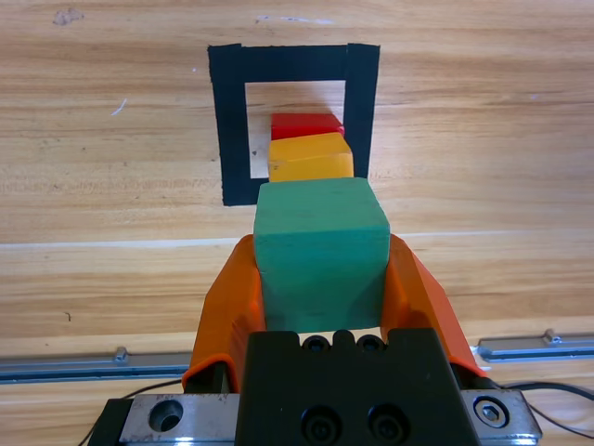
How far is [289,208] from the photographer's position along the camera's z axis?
0.120 metres

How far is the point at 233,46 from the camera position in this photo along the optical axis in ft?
0.703

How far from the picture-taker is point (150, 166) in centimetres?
24.5

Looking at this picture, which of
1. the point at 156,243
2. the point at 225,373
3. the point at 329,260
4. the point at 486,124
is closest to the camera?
the point at 225,373

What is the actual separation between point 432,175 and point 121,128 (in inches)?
8.36

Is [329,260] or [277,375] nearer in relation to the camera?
[277,375]

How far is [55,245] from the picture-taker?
269mm

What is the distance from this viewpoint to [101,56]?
0.213m

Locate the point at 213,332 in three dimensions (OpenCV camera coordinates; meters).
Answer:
(-0.021, 0.027, 0.093)

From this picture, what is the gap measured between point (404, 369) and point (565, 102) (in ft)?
0.837

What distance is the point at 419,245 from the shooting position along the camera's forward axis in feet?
0.936

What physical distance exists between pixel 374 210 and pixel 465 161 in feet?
0.568

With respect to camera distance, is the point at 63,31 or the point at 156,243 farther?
the point at 156,243

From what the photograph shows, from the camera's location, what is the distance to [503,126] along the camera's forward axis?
24.5 cm

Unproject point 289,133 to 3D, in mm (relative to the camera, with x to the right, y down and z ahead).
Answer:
(-4, -50, 200)

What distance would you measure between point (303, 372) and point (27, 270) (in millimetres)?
293

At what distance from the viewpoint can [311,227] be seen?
109 millimetres

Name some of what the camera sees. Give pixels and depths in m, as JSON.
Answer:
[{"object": "tape", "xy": [232, 130], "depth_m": 0.237}, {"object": "metal rail", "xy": [534, 348], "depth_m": 0.329}, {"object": "green cube", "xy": [320, 251], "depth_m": 0.110}]
